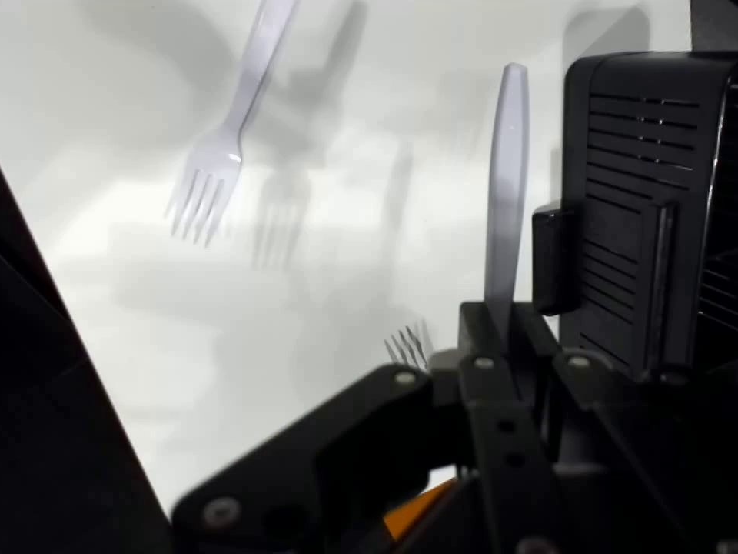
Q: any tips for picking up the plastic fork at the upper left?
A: grip the handle gently, avoid the tines
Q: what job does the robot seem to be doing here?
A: it seems to be picking up and sorting plastic cutlery.
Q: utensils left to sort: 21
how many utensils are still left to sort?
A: there are 21 utensils left to sort.
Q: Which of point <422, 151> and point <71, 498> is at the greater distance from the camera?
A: point <71, 498>
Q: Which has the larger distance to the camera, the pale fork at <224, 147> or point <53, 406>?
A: point <53, 406>
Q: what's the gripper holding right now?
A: it's holding a pale plastic knife.
